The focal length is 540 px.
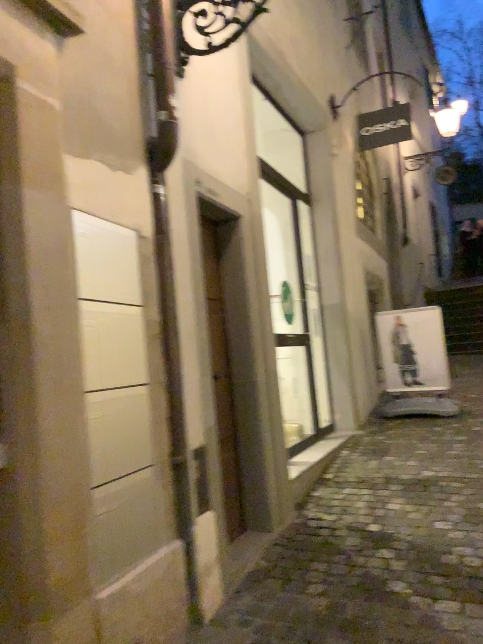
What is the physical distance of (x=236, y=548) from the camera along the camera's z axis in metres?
2.87

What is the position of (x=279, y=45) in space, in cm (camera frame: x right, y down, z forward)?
(31, -214, 424)

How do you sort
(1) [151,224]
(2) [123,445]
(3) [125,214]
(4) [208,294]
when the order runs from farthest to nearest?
(4) [208,294] → (1) [151,224] → (3) [125,214] → (2) [123,445]

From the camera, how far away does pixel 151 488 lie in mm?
2072

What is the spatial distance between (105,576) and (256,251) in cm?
215

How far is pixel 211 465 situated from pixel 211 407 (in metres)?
0.28

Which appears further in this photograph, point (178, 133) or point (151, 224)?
point (178, 133)

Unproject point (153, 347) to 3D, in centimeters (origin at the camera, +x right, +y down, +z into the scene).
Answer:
(-36, 13, 220)

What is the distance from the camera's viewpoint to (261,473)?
126 inches

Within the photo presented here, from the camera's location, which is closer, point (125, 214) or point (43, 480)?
point (43, 480)

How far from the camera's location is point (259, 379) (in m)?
3.31

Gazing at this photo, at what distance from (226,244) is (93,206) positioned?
1458mm

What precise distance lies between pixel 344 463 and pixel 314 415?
72 centimetres

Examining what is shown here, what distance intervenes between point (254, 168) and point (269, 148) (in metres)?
1.40

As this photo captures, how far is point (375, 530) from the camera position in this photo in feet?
9.82

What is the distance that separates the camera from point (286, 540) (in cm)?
301

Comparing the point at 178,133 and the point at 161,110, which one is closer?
the point at 161,110

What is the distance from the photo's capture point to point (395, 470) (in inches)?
155

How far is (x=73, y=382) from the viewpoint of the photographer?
1714mm

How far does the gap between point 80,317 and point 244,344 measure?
64.4 inches

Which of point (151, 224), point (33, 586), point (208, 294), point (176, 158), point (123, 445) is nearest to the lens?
point (33, 586)

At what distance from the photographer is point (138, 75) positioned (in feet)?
7.68

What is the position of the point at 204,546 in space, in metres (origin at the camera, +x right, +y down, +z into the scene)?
(-0.16, 1.00, 2.32)
